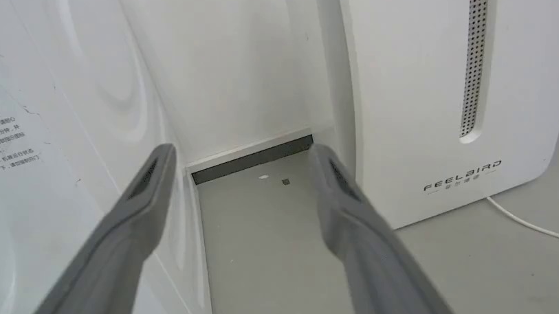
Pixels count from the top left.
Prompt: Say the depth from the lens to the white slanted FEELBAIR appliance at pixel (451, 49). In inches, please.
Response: Estimated at 18.0 inches.

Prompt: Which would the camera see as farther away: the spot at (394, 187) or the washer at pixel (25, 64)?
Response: The spot at (394, 187) is farther.

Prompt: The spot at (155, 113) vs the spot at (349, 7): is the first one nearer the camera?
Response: No

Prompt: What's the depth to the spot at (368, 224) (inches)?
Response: Roughly 3.4 inches from the viewpoint.

